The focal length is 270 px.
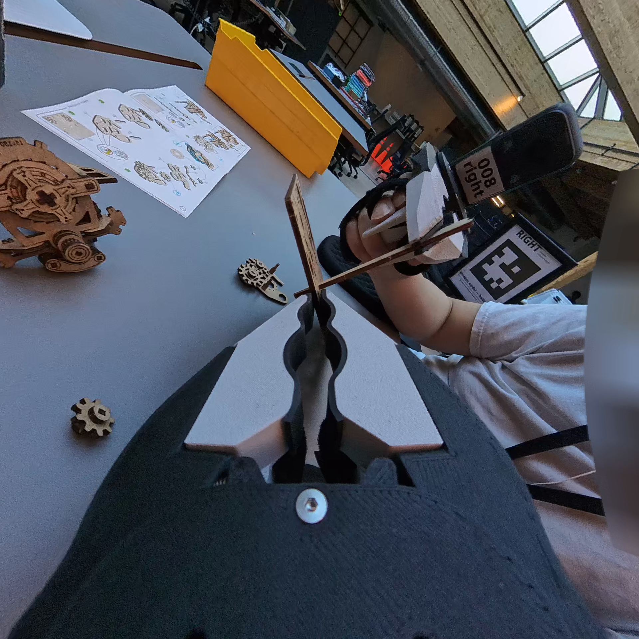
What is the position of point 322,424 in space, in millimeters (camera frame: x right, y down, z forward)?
(3, 95, 243)

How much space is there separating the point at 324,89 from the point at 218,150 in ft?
8.236

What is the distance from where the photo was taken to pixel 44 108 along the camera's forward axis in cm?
24.1

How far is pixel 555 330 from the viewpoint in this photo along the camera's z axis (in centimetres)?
37.8

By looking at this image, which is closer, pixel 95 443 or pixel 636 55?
pixel 95 443

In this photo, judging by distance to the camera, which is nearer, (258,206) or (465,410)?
(465,410)

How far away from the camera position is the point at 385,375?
0.274 feet

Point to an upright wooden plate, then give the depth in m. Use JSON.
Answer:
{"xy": [304, 238], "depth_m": 0.132}

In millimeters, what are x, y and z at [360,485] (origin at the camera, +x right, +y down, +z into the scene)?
(8, 33, 54)

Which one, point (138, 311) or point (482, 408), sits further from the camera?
point (482, 408)

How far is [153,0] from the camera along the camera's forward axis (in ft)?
9.352

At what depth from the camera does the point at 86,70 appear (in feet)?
1.026

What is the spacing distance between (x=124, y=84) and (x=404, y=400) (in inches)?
20.02

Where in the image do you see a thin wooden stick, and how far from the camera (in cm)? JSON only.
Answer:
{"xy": [363, 268], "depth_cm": 14.6}

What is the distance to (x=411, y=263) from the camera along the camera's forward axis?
220 millimetres

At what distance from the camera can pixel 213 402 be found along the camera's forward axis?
0.075 metres

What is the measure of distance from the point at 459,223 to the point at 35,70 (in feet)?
1.369

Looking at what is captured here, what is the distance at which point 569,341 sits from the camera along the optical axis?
0.361 metres

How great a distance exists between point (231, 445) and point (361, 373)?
0.042 metres

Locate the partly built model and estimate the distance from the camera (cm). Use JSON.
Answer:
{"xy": [52, 207], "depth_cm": 14.5}
